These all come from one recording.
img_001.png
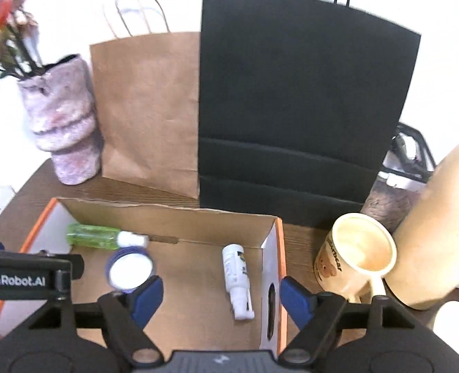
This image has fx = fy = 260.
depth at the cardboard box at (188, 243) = 359 millimetres
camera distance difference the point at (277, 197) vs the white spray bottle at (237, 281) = 86 millimetres
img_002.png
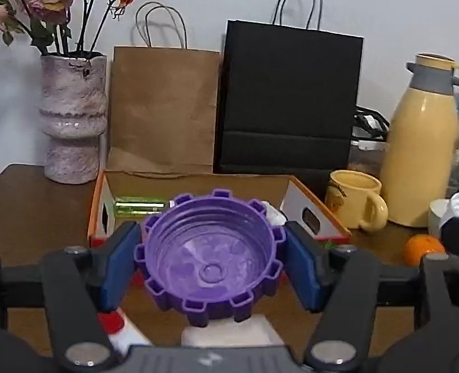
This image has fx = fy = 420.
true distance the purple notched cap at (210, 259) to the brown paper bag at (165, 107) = 655 millimetres
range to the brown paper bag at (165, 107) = 771 millimetres
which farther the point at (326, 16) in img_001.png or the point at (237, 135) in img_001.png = The point at (237, 135) in img_001.png
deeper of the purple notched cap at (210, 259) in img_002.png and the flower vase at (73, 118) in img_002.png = The flower vase
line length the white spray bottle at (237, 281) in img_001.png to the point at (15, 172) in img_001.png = 836 millimetres
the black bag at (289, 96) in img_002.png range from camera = 752 millimetres
